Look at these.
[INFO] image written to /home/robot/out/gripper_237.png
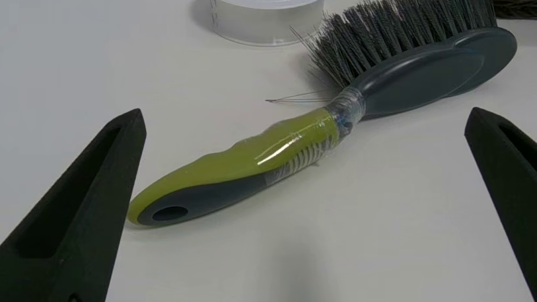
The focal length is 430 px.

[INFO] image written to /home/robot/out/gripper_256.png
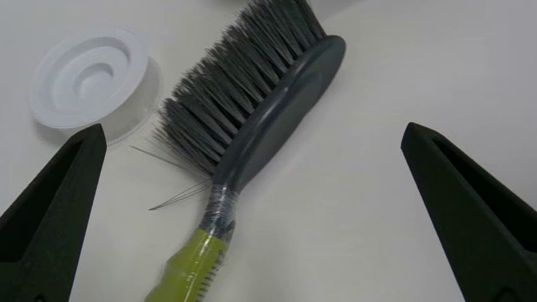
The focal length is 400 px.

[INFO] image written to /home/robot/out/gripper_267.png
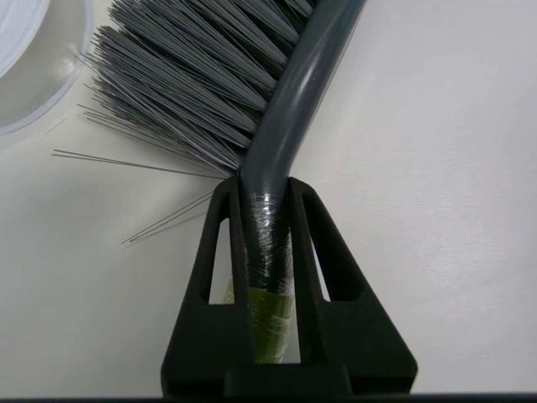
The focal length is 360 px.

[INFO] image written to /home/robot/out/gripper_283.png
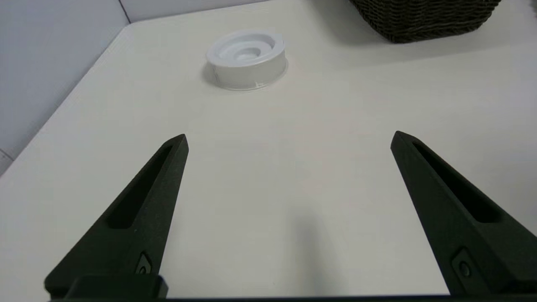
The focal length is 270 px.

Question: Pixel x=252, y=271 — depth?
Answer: Roughly 0.178 meters.

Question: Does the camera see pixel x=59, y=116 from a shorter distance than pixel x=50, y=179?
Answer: no

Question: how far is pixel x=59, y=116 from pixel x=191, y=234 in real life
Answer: Approximately 0.288 meters.

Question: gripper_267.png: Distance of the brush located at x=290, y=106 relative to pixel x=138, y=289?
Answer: They're about 0.094 meters apart.

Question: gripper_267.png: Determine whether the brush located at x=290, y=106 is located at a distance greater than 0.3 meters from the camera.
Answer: no

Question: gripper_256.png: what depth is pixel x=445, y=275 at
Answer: Close to 0.218 meters.

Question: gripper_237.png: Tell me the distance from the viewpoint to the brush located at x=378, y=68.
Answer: The depth is 0.257 meters.

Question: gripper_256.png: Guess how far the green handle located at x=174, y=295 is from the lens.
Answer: Looks like 0.207 meters.

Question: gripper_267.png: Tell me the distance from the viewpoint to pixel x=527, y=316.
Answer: That's 0.144 meters.

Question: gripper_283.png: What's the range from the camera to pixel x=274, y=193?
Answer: Roughly 0.221 meters.

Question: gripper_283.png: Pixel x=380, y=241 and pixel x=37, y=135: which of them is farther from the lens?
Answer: Looks like pixel x=37, y=135.

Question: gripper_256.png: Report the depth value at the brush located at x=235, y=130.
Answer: Somewhere near 0.244 meters.

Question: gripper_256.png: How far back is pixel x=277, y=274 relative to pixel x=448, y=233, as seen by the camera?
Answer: Pixel x=277, y=274 is farther by 0.130 meters.

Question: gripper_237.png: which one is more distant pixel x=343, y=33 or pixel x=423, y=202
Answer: Pixel x=343, y=33 is further.

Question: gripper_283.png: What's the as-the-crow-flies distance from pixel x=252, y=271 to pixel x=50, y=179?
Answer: It comes to 0.233 meters.

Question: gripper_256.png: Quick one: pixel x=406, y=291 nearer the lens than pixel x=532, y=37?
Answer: yes

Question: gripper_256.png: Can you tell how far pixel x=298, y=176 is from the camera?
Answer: It's roughly 0.262 meters from the lens.

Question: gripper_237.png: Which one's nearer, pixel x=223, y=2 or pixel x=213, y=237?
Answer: pixel x=213, y=237

